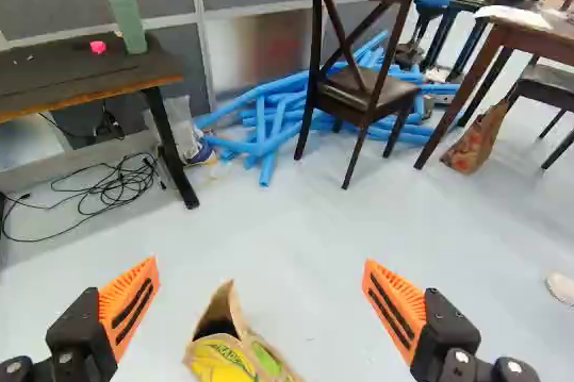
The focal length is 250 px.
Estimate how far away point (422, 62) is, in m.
2.285
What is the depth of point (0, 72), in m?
0.843
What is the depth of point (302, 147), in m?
1.513
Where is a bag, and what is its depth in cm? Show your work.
Pixel: (470, 152)
Edge pixels: (454, 168), (507, 110)
Size in pixels = √((507 - 454)² + (168 - 110)²) = 79 px
Physical size ≈ 42.9 cm
Depth = focal length × physical size / size in pixels = 250 × 42.9 / 79 = 135.8 cm
